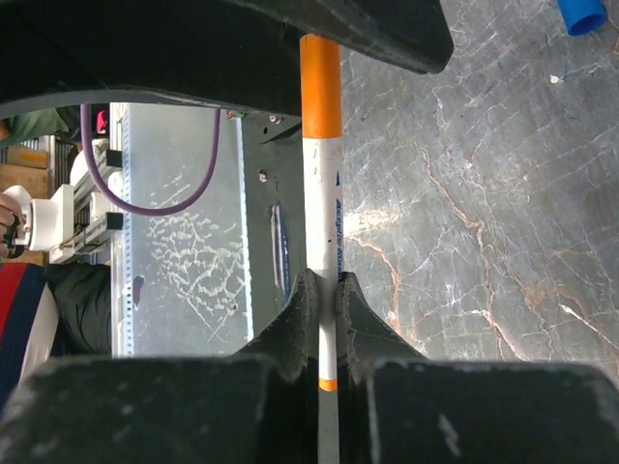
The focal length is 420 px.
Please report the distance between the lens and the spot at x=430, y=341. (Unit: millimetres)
about 244 millimetres

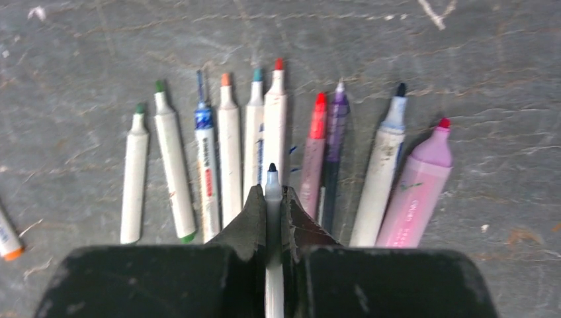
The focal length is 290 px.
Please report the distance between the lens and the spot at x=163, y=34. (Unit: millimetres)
about 172 millimetres

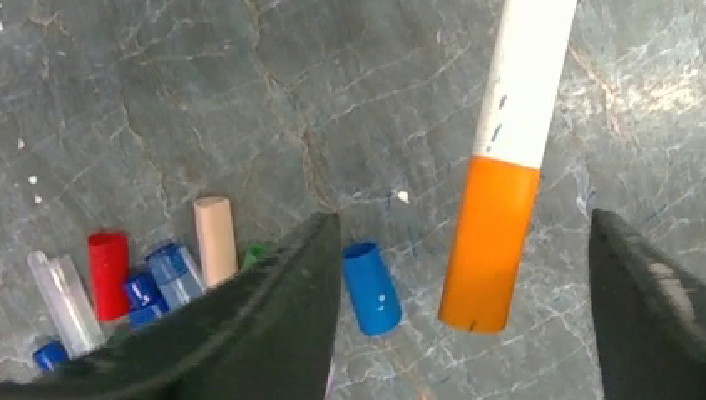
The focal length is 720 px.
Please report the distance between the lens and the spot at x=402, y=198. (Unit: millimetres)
about 263 millimetres

